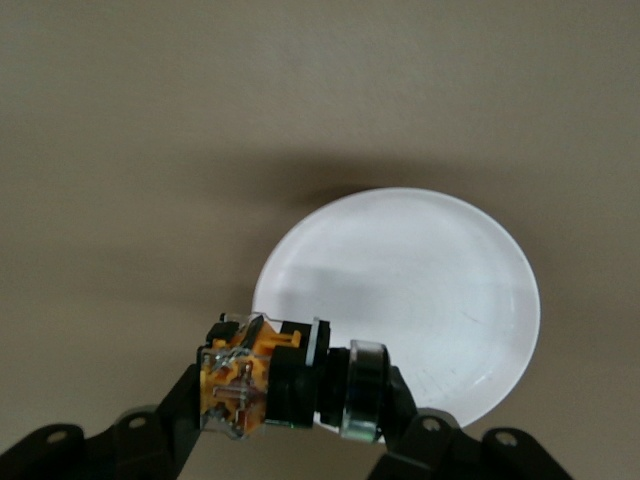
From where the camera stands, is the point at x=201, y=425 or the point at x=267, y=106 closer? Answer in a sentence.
Of the point at x=201, y=425 and the point at x=267, y=106, the shallower in depth is the point at x=201, y=425.
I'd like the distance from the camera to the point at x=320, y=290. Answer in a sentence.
From the viewpoint of this photo, the point at x=320, y=290 is 269 mm away.
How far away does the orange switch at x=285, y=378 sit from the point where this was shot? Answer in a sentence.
The depth at the orange switch at x=285, y=378 is 129 mm.
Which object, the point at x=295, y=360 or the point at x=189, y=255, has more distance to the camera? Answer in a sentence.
Of the pair the point at x=295, y=360 and the point at x=189, y=255, the one farther out is the point at x=189, y=255.
